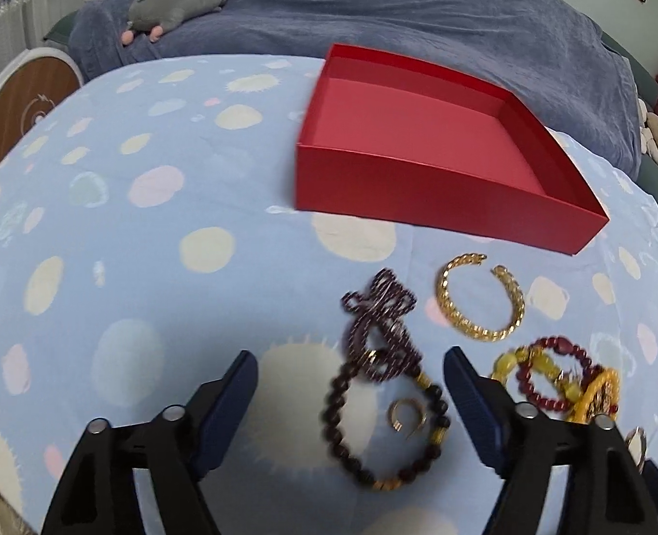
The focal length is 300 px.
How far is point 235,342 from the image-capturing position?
0.135 metres

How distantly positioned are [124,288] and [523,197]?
24.4 cm

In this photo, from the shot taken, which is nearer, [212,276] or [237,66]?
[212,276]

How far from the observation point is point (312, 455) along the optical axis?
0.359 ft

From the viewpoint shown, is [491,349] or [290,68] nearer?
[491,349]

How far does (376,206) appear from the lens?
0.578ft

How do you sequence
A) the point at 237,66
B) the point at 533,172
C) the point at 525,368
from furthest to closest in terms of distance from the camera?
the point at 237,66
the point at 533,172
the point at 525,368

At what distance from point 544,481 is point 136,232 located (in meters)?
0.224

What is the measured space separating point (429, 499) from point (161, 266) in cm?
18.4

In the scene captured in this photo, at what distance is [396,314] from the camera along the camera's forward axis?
0.143m

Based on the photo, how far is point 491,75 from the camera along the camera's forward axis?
651mm

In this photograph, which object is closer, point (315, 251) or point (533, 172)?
point (315, 251)

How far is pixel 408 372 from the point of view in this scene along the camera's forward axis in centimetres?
13.2

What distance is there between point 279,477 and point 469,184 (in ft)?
0.582

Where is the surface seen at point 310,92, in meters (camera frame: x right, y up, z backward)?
(-0.023, 0.192, -0.287)

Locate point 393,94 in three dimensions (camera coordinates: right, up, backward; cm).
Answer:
(7.3, 20.6, -30.4)

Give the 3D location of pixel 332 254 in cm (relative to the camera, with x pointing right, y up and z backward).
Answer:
(0.2, 0.8, -16.9)

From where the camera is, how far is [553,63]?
2.384 feet

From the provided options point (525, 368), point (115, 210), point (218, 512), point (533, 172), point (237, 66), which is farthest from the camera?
point (237, 66)

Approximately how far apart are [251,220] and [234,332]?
0.072 metres

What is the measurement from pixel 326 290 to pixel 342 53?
0.957ft

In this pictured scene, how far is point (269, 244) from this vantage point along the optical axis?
0.168 metres

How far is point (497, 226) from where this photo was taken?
0.585ft
